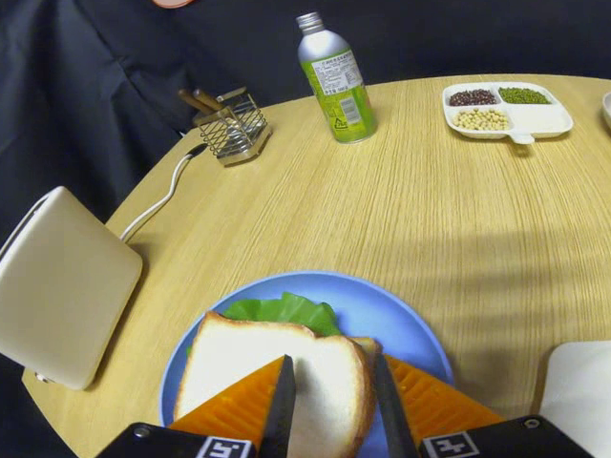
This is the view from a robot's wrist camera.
Query: Is it more than 20 centimeters from the camera to the blue plate near (401, 328)? (yes/no)
Result: no
Query: Quick check: how far is the blue plate near (401, 328) from the point at (277, 178), in centimeters? Tell me briefly.
Result: They're about 29.2 centimeters apart.
Query: Which lies at the greater depth: the point at (249, 161) or the point at (330, 45)? Tell me briefly.
Result: My answer is the point at (249, 161).
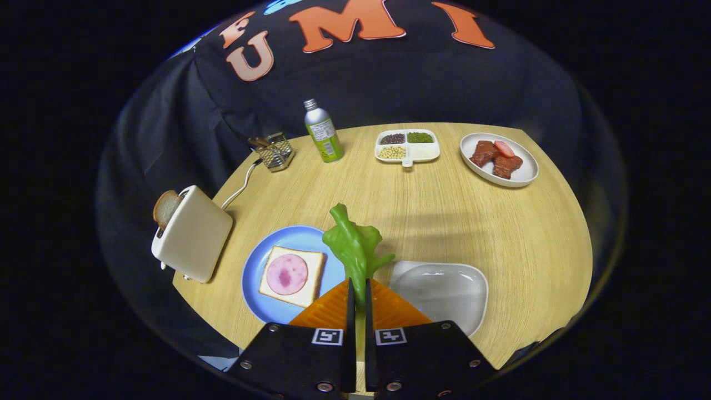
Query: Is it more than 68 centimeters from the camera to the green-labelled bottle near (323, 132)? (yes/no)
Result: no
Query: Quick check: how far is the green-labelled bottle near (323, 132) from the point at (508, 191), in centimeters? Tell me briefly.
Result: They're about 44.5 centimeters apart.
Query: Which lies at the greater depth: the blue plate near (261, 264) or the white tray near (444, 289)? Tell me briefly.
Result: My answer is the blue plate.
